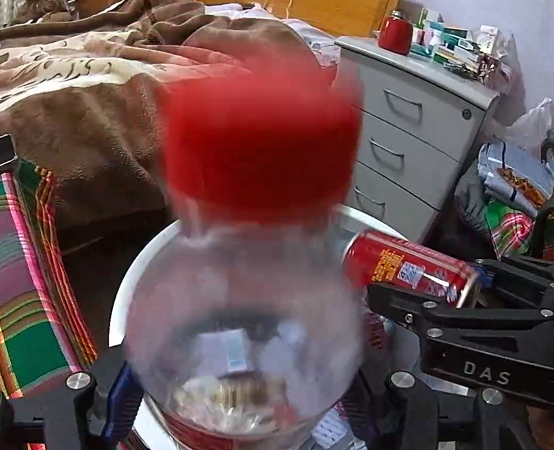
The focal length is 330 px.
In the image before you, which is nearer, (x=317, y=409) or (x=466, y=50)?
(x=317, y=409)

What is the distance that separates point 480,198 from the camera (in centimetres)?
45.1

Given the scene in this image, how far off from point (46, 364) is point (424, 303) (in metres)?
0.210

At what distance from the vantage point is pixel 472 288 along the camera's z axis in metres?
0.164

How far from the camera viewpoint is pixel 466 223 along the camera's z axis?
18.11 inches

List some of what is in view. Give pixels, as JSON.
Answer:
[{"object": "red cap", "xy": [258, 155]}]

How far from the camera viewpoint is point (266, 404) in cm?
6.7

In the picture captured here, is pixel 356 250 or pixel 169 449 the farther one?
pixel 356 250

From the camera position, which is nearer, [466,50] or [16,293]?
[16,293]

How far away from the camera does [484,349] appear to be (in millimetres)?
98

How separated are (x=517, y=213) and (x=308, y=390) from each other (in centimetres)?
46.8

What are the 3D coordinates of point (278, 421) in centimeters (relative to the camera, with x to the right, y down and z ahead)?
(0.1, 4.6, 6.7)

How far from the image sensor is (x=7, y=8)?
4.238 feet

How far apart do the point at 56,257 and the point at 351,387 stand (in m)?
0.332

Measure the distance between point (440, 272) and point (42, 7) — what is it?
2.607 metres

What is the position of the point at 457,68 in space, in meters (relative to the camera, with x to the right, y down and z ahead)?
(0.445, -0.374, 0.639)

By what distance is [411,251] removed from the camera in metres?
0.190

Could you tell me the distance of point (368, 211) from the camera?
0.873m
